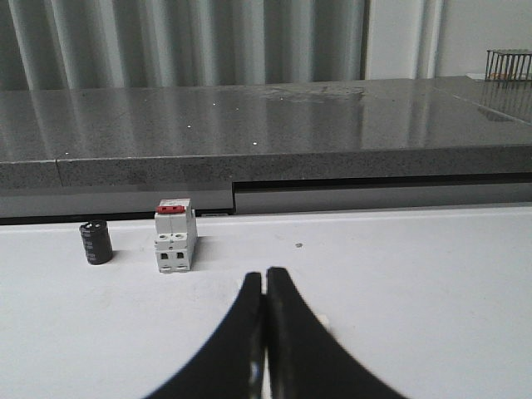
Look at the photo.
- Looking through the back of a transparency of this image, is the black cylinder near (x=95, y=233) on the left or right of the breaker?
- right
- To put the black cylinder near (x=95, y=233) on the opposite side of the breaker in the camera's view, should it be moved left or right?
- right
